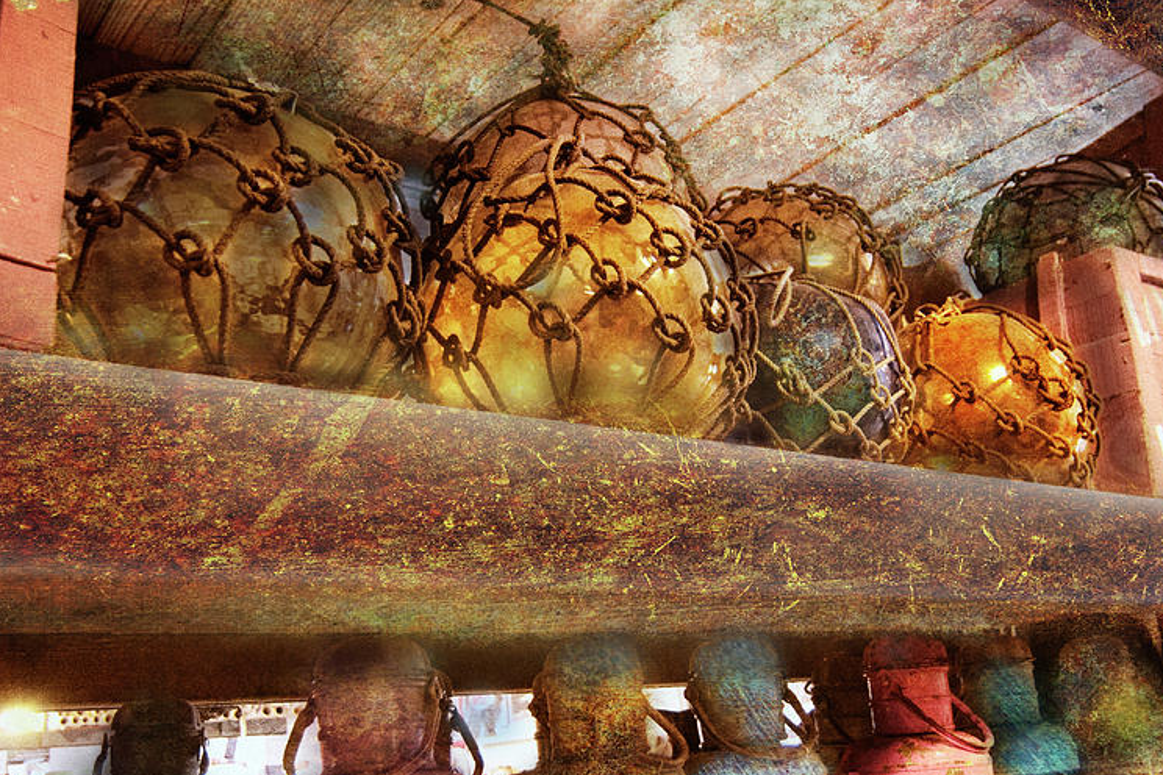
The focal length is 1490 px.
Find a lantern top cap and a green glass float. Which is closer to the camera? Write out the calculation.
Lantern top cap: pixel (593, 666), depth ≈ 143.9 cm
Green glass float: pixel (1074, 217), depth ≈ 225.1 cm
Comparison: 143.9 < 225.1
Answer: lantern top cap
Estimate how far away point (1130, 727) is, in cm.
189.6
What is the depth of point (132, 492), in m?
0.942
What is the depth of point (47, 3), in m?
1.205
